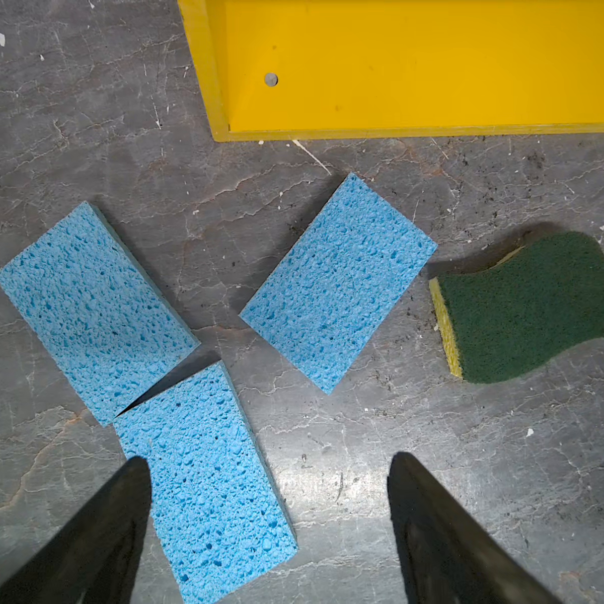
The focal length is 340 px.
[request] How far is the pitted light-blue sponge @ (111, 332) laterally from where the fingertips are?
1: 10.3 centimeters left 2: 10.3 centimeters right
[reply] 1
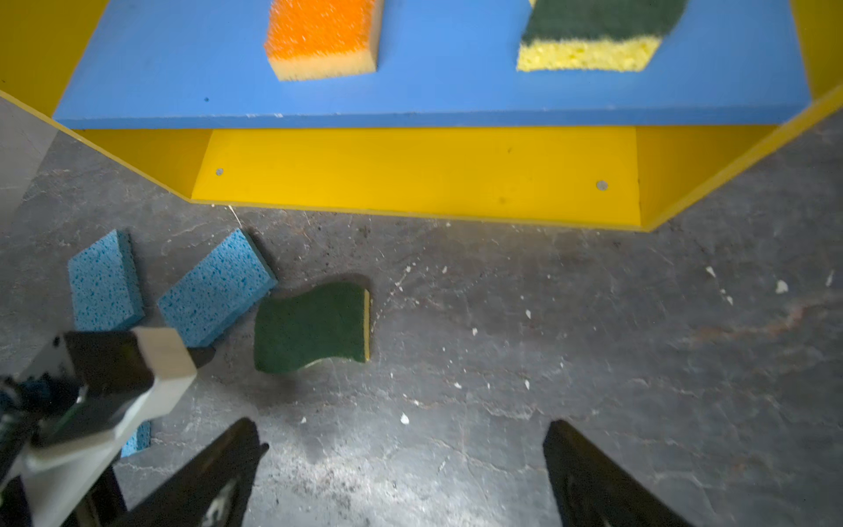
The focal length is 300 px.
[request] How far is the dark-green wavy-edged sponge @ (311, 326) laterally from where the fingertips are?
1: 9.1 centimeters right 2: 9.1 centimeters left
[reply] 2
